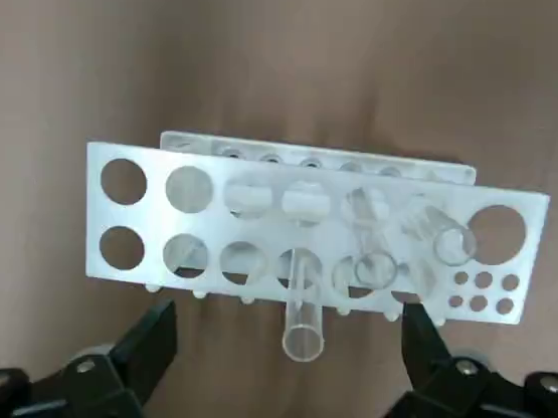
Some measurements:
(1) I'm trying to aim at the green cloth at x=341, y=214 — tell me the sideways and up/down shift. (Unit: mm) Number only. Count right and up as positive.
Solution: green cloth not visible
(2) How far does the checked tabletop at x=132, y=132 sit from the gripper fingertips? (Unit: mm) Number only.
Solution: not in this picture
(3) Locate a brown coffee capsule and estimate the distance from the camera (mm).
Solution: brown coffee capsule not found
